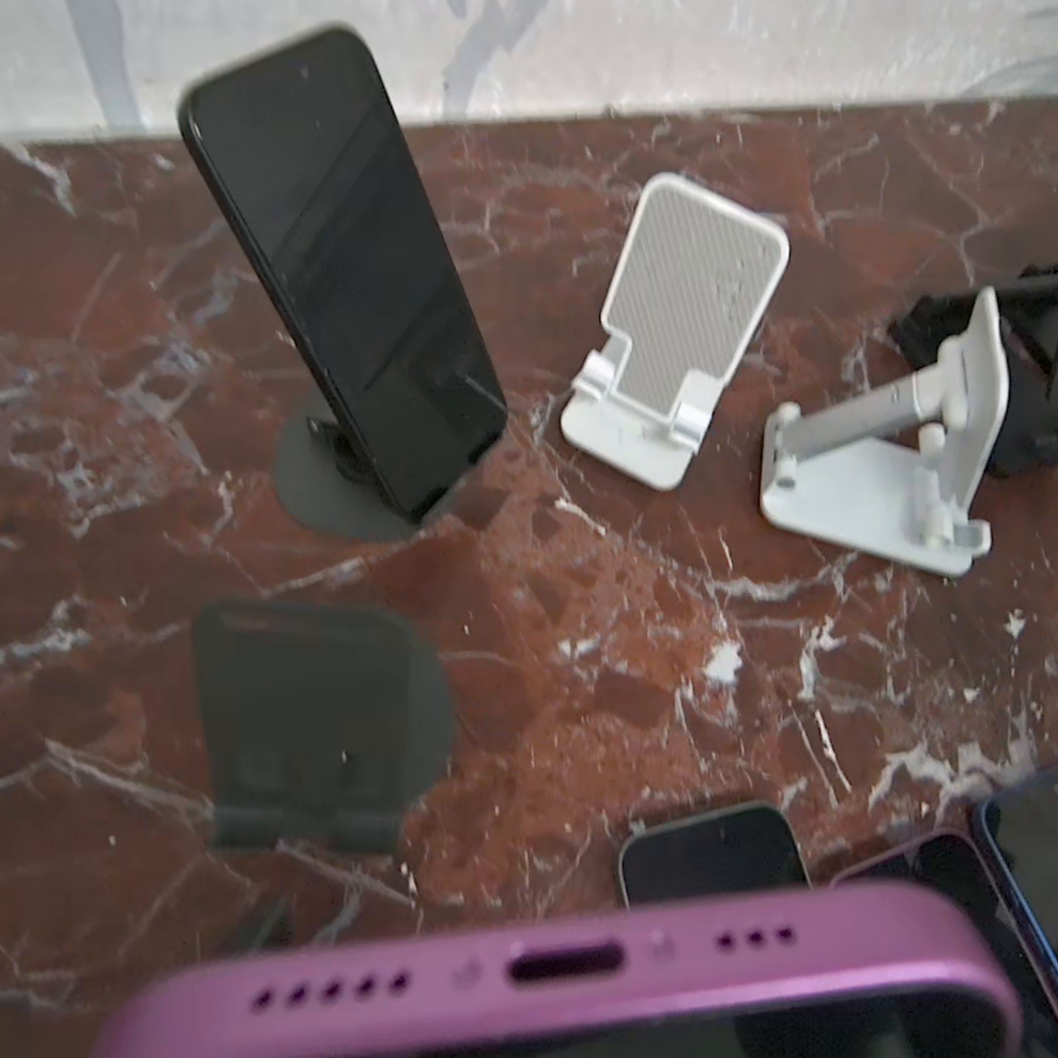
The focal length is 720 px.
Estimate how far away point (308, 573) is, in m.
0.302
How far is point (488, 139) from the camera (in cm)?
46.3
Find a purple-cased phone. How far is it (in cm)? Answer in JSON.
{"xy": [339, 1005], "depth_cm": 5.2}
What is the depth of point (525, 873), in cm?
26.3
